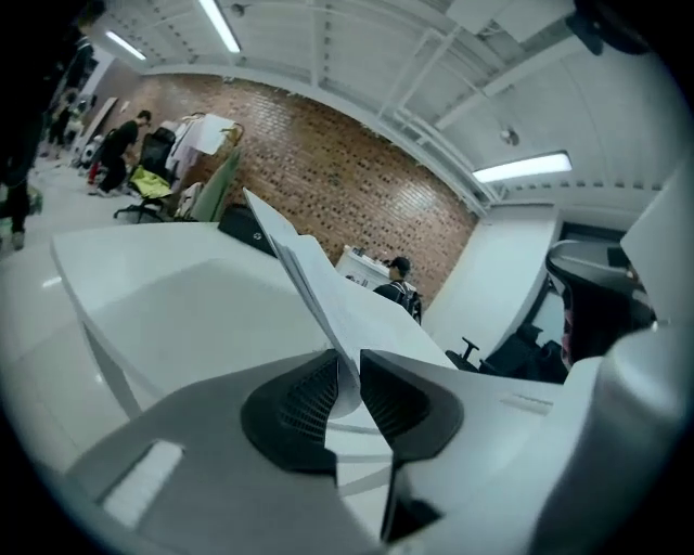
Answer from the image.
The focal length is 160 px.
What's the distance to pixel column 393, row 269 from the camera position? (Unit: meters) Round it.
Approximately 1.54 meters.
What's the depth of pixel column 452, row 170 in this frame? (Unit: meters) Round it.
Approximately 2.00 meters.
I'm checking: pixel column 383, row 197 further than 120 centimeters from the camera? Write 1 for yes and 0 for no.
1
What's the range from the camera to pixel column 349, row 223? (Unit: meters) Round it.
Approximately 2.11 meters.
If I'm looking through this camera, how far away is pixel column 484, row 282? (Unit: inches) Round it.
Approximately 73 inches.
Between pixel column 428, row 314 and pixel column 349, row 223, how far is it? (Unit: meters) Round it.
Approximately 1.96 meters.
